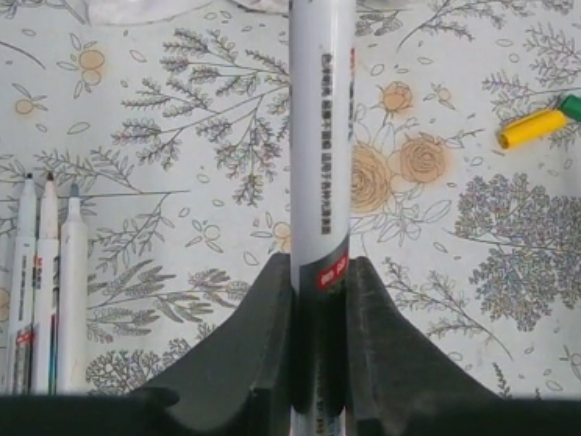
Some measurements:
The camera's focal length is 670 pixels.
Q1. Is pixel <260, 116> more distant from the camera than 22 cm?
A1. Yes.

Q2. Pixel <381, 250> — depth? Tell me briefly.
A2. Depth: 36.8 cm.

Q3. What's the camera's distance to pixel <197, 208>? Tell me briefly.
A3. About 35.6 cm from the camera.

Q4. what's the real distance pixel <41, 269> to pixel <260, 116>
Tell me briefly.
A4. About 13.6 cm, straight-line.

